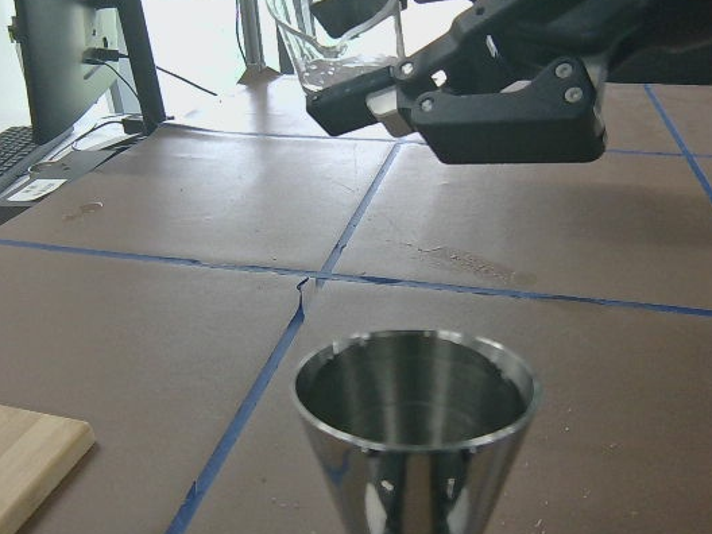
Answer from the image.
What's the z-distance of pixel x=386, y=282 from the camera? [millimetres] Around 589 mm.
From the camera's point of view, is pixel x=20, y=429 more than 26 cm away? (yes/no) Yes.
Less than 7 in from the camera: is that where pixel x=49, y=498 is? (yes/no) No.
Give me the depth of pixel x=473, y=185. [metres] It's 0.784 m away.
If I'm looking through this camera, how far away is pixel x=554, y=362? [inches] That's 18.8 in.
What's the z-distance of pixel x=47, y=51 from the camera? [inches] Its depth is about 34.0 in.
